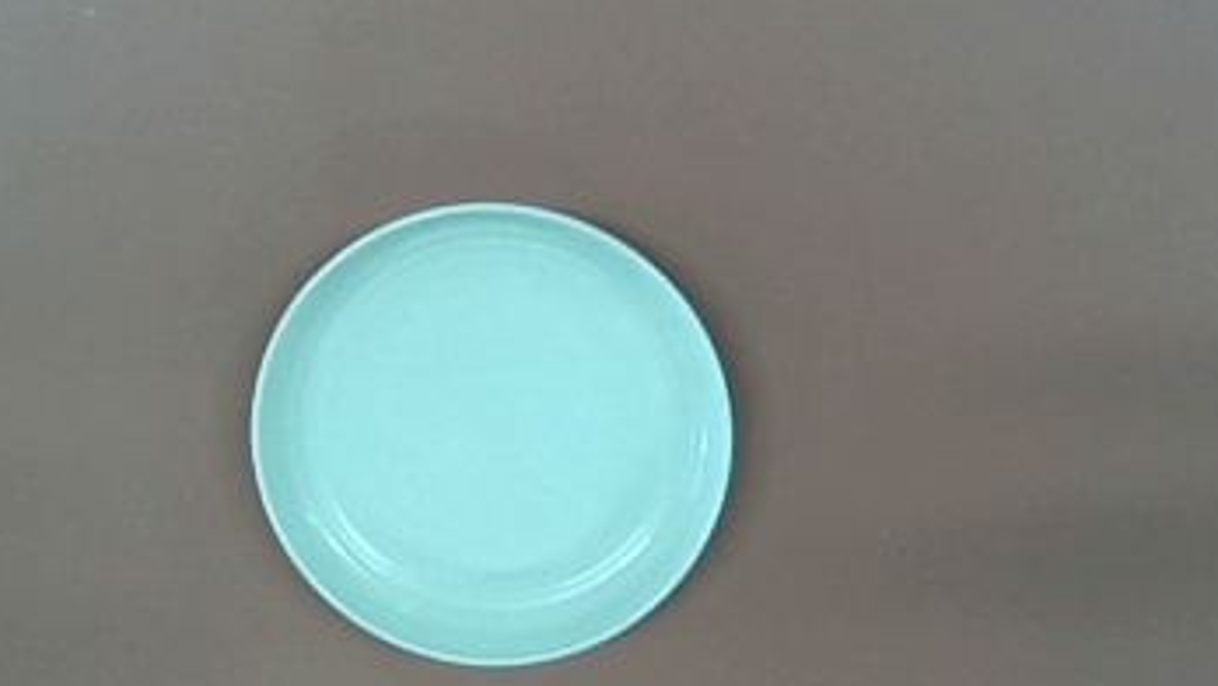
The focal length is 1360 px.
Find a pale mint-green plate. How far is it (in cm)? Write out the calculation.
Pixel: (495, 404)
Opposite edges: (253, 434), (729, 434)
Span in the image = 729 - 253 = 476 px
Physical span: about 19.8 cm
Distance = focal length * physical span / span in the image = 1360 * 19.8 / 476 = 56.6 cm
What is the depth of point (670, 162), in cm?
56.0
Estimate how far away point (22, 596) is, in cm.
60.3
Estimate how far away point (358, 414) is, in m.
0.578
